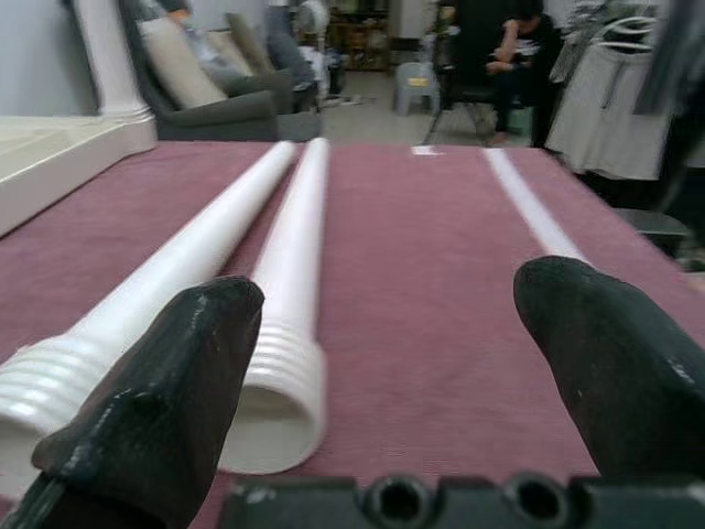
Prompt: Tell me how far into the scene the surface at x=483, y=357 sits, measured from the camera. Roughly is fine. Tell me briefly.
Response: Depth: 9 inches.

Prompt: Let me know the depth of the surface at x=18, y=364. Roughly is fine. Tell me briefly.
Response: Depth: 6 inches.

Prompt: What's the depth of the surface at x=480, y=187 in this frame? Roughly is fine. Tell me briefly.
Response: About 18 inches from the camera.

Prompt: Give me the range from the camera to the surface at x=142, y=109. Roughly is fine. Tell me briefly.
Response: 21 inches, roughly.

